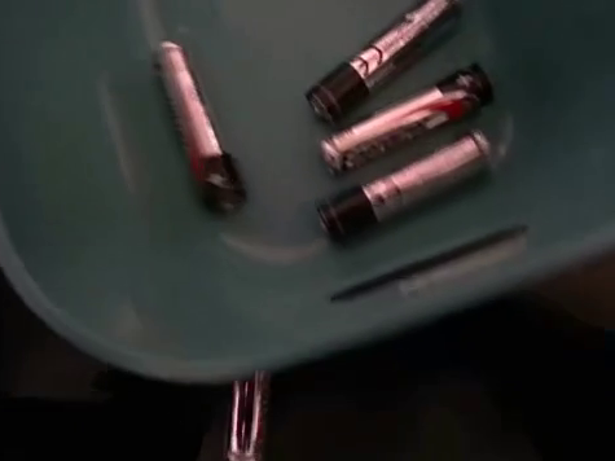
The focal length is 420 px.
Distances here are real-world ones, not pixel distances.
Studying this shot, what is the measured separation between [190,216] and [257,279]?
2.2cm

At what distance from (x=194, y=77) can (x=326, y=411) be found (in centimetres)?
8.9

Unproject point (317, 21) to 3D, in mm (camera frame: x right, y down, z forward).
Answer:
(3, -52, 103)

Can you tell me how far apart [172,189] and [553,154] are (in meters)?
0.083

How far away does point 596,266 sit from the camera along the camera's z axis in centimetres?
9.8

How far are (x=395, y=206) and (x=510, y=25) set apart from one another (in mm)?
48

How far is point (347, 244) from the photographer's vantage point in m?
0.098

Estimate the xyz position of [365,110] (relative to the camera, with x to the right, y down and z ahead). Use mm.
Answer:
(14, -29, 100)

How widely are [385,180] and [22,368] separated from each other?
0.104 m

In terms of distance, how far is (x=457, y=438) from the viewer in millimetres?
101

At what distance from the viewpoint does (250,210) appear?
0.102 m

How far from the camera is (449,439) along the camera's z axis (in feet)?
0.330

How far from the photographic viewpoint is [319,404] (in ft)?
0.340

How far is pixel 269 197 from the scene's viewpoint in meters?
0.102

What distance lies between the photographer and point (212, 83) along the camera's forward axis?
0.105 m

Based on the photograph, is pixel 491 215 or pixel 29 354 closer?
pixel 491 215

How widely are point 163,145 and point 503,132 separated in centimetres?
7.9

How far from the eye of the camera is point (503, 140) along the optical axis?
9.3 cm

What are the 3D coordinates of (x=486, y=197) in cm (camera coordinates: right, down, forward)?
(3.9, -0.7, 9.1)
